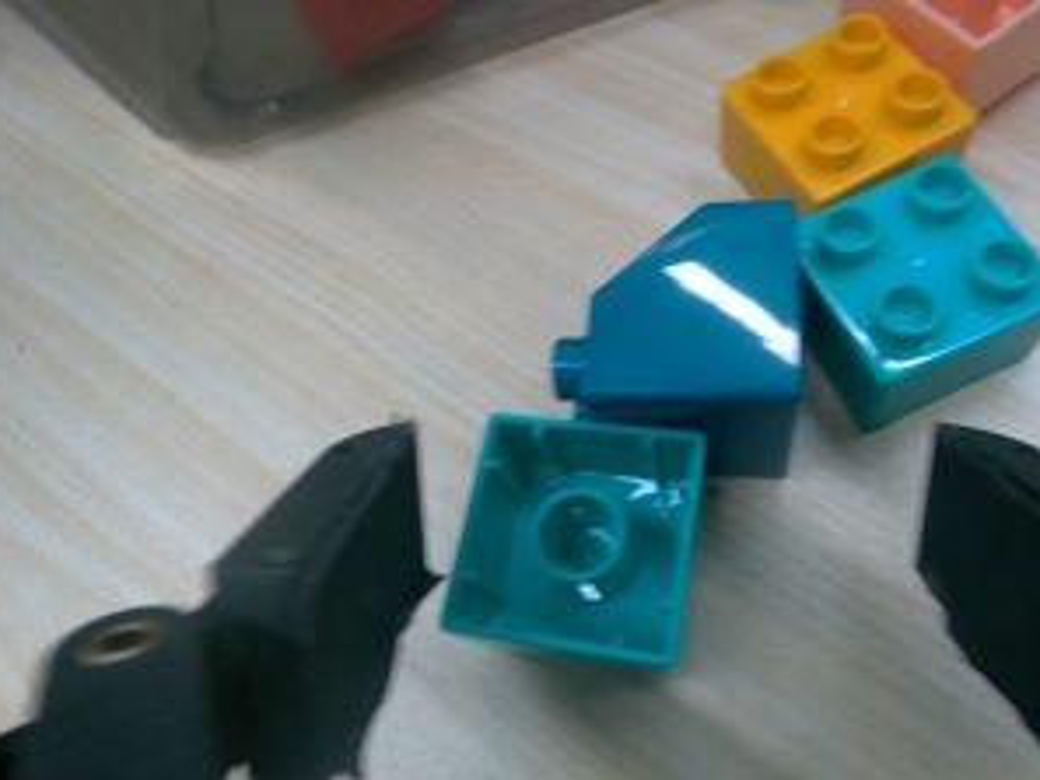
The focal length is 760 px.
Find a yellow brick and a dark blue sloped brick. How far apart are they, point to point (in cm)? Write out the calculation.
Yellow brick: at (845, 110), depth ~ 12.7 cm
Dark blue sloped brick: at (691, 334), depth ~ 10.4 cm
Offset in the image plane ~ 4.9 cm
Depth offset = 12.7 - 10.4 = 2.3 cm
Distance = sqrt(offset in the image plane**2 + depth offset**2) = sqrt(4.9**2 + 2.3**2) = 5.4 cm
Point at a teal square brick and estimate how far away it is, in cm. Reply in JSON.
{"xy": [926, 288], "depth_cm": 11.0}
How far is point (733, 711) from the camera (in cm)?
11.3
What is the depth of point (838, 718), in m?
0.110
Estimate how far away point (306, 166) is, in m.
0.171
